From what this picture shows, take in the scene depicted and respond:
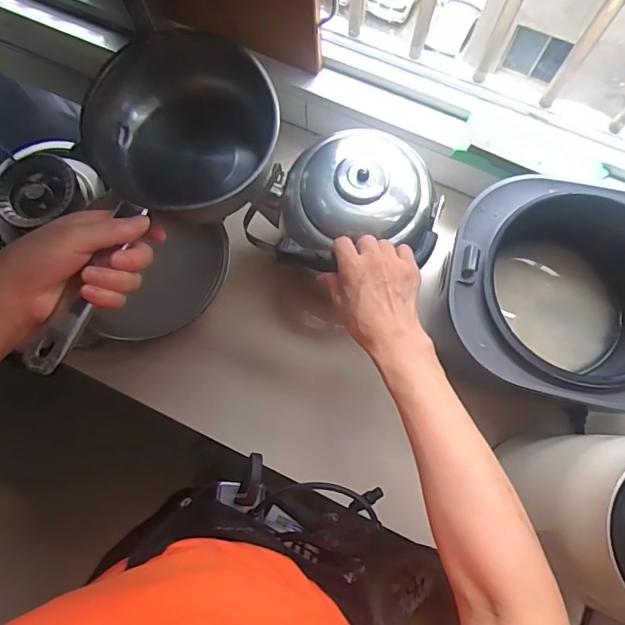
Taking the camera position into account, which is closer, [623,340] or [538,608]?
[538,608]

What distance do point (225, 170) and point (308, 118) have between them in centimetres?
30.0

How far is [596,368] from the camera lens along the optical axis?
53.2cm

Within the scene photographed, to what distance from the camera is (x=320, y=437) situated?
0.628 meters

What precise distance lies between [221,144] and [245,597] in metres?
0.367

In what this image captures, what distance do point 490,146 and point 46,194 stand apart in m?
0.617

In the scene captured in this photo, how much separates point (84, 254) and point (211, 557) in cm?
24.7

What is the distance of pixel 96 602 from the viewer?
26.1 centimetres

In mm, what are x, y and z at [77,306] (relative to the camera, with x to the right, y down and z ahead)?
(-177, -4, 341)

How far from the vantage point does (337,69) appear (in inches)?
24.94

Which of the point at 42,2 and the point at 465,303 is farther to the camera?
the point at 42,2

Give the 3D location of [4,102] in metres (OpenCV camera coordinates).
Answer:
(-0.829, -0.563, 1.224)

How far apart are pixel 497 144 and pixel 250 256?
13.16 inches

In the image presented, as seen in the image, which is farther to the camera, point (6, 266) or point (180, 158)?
point (180, 158)

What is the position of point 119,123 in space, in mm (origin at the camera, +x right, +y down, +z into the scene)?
(-171, -167, 404)

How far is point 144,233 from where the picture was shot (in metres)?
0.347

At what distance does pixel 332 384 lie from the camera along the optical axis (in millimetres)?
639

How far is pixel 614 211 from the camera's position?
0.523m

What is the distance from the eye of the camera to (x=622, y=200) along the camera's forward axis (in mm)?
498

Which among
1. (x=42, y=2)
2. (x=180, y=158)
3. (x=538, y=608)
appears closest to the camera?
(x=538, y=608)

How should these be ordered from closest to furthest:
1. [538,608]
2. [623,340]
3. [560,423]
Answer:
[538,608] < [623,340] < [560,423]

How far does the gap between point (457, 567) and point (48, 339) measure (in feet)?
1.104

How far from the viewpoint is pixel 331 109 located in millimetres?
643
